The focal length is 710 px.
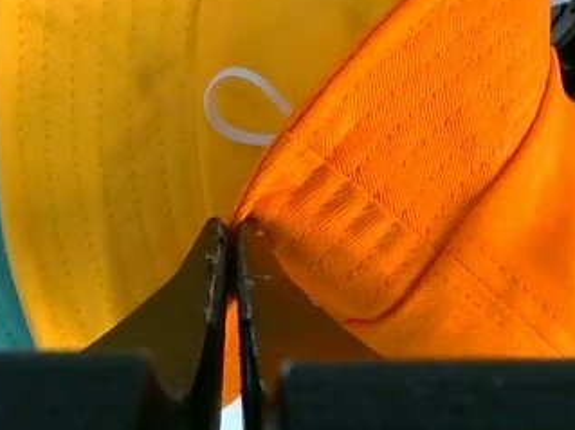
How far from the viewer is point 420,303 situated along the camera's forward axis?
0.585ft

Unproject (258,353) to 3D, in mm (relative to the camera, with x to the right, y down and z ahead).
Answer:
(-3, 16, 81)

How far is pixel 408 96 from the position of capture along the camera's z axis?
0.167 m

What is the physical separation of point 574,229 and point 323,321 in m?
0.126

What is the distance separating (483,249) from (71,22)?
124mm

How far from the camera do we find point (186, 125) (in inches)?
7.37

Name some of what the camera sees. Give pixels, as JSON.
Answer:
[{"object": "yellow hat", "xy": [143, 38]}]

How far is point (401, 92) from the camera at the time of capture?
0.165 m

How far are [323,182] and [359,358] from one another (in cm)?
8.7

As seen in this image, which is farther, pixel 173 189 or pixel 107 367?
pixel 173 189

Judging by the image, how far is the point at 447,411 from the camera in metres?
0.033

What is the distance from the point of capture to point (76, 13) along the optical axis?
0.182 metres

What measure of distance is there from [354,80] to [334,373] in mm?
132

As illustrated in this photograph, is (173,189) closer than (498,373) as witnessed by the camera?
No

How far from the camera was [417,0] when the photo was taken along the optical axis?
0.159 metres

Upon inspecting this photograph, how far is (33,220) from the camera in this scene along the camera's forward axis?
186 mm

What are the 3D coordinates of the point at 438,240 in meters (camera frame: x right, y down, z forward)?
(0.038, 0.006, 0.179)
